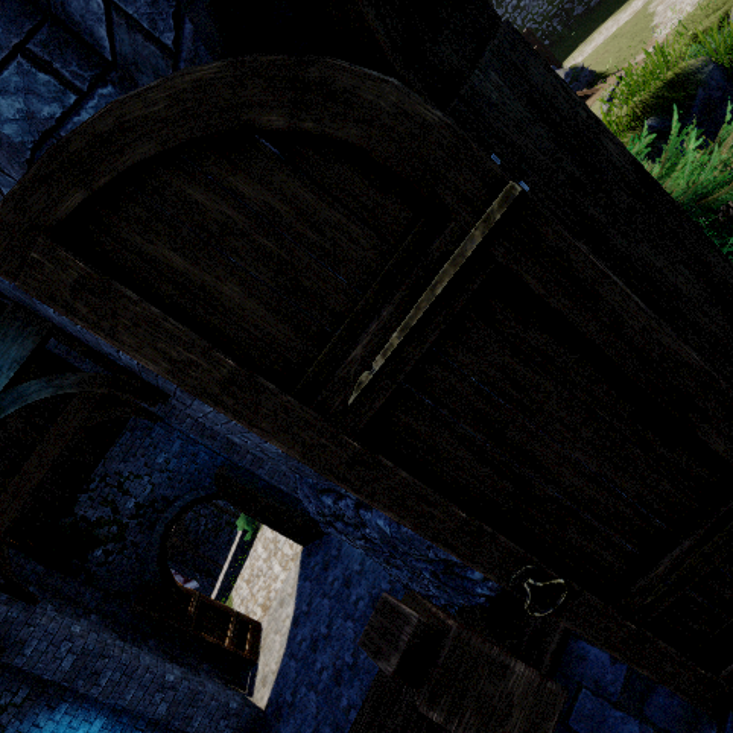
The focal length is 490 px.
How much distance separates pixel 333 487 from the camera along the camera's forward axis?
4.81 metres

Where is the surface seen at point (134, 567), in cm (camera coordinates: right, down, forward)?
(-609, 532, 1201)

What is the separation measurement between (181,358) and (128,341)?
12 centimetres

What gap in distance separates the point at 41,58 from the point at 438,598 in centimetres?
606

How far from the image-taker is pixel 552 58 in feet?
100

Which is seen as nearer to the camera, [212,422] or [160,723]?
[212,422]

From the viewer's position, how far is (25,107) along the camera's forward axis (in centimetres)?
137

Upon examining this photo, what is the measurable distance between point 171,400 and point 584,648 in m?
4.79

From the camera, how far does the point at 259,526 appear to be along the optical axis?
2073 cm

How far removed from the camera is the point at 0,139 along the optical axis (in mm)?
1350

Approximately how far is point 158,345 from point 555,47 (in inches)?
2186

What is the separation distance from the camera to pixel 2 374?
4532 millimetres

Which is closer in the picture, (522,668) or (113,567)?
(522,668)

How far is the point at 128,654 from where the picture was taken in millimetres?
9138

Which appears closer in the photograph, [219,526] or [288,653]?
[288,653]

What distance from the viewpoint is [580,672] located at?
2.17 m

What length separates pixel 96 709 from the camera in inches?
346

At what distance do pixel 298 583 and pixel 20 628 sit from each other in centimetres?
638

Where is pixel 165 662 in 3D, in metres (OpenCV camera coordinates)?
(-4.35, 6.39, 9.70)

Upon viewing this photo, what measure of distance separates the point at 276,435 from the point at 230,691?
11761mm

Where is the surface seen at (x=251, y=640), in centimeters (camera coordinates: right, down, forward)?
(-307, 735, 1215)

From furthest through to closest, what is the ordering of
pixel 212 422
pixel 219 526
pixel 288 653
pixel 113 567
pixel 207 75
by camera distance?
pixel 219 526, pixel 113 567, pixel 288 653, pixel 212 422, pixel 207 75

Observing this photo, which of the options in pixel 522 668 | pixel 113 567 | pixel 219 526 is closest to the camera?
pixel 522 668
